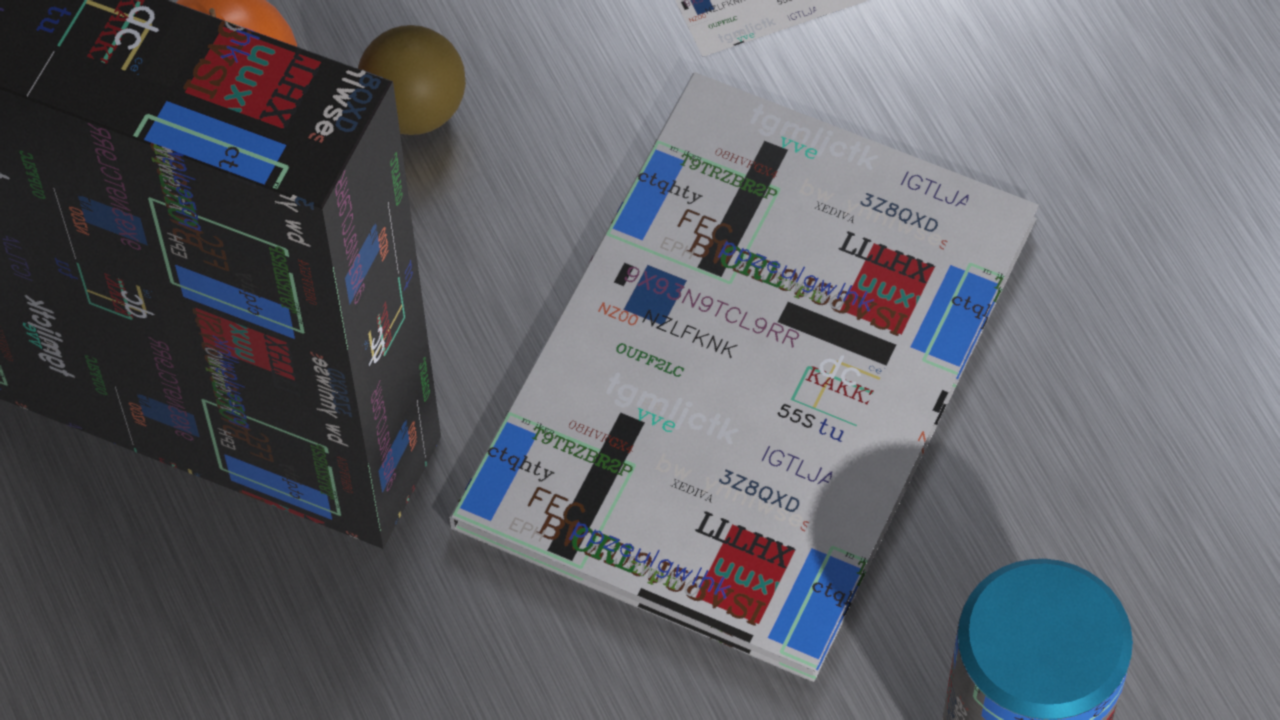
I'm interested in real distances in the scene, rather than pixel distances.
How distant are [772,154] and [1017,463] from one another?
0.180 meters

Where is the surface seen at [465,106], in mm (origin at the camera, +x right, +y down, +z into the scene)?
(-79, -115, 1561)

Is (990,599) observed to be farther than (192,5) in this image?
No

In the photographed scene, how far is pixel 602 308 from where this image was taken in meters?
1.496

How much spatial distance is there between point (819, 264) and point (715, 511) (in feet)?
0.420

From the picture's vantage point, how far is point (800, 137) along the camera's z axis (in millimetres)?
1537

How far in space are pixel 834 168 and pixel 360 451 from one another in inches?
10.90

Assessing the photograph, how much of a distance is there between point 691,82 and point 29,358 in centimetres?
32.4

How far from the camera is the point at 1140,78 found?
1.564 m

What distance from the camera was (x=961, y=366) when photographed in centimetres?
148.1

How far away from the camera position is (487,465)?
4.792 ft

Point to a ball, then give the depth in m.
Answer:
(418, 75), 1.515 m

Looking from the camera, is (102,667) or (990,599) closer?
(990,599)

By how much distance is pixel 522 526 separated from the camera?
144.7 cm

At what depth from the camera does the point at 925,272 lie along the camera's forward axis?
4.931 feet

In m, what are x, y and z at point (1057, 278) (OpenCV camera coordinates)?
(0.183, -0.036, 1.515)

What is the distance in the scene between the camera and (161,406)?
4.670ft

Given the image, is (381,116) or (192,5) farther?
(192,5)
